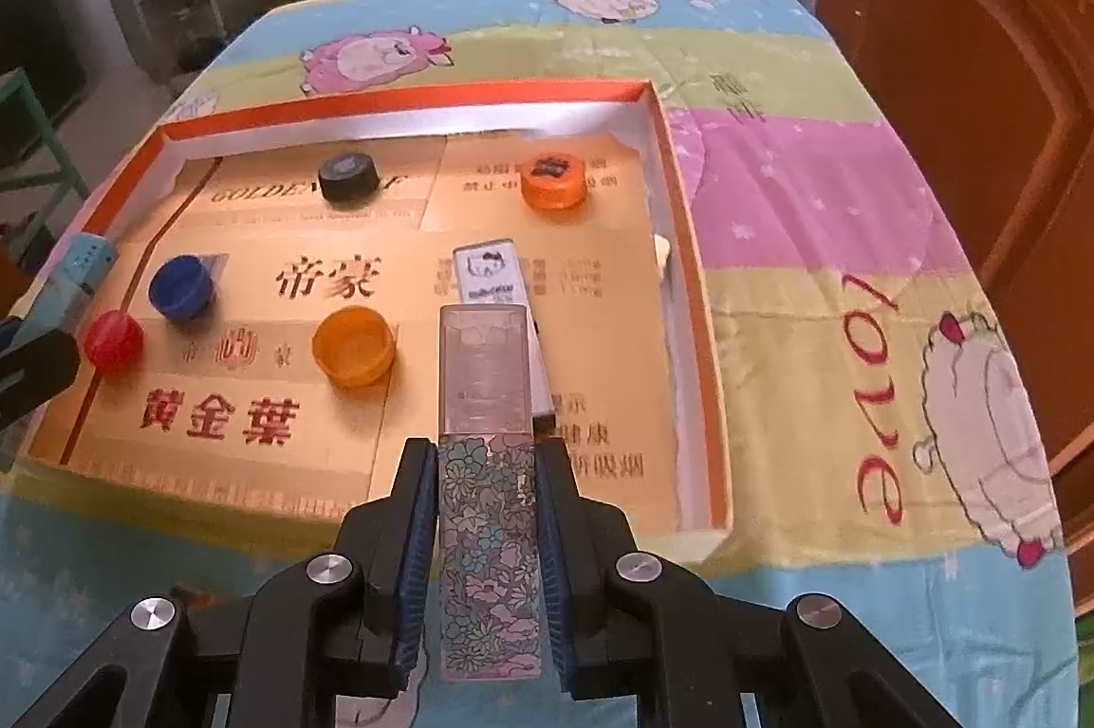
the yellow-orange lid at (555, 174) width across:
0.029 m
measured distance the black cap at (349, 178) to the blue cap at (180, 290):
0.098 m
larger camera distance the black cap at (349, 178) or the blue cap at (180, 290):
the black cap
